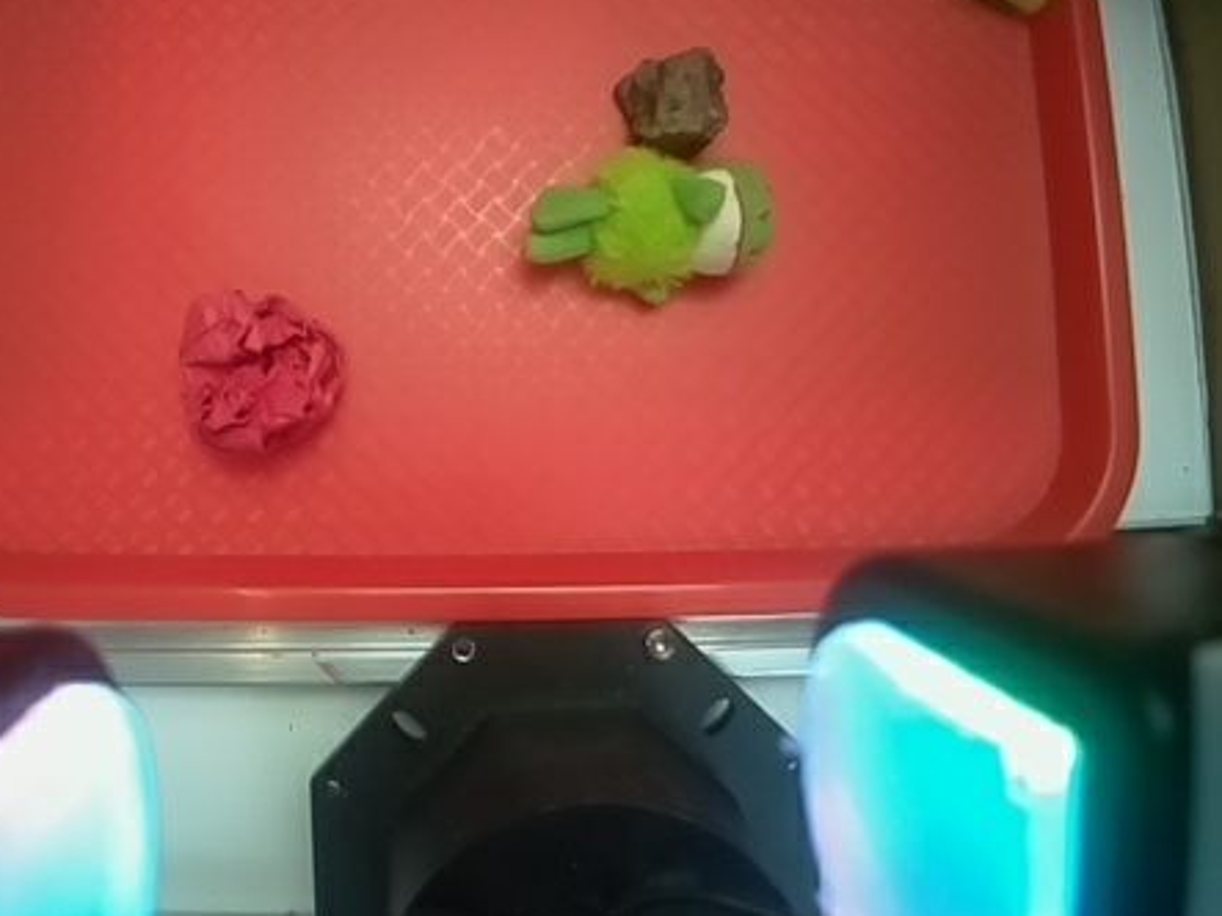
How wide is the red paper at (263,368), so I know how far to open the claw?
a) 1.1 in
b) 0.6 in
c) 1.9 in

c) 1.9 in

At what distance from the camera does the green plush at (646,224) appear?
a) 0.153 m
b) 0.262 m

b) 0.262 m

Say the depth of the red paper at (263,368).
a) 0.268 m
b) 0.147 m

a) 0.268 m

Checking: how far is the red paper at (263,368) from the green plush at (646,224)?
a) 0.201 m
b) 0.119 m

b) 0.119 m

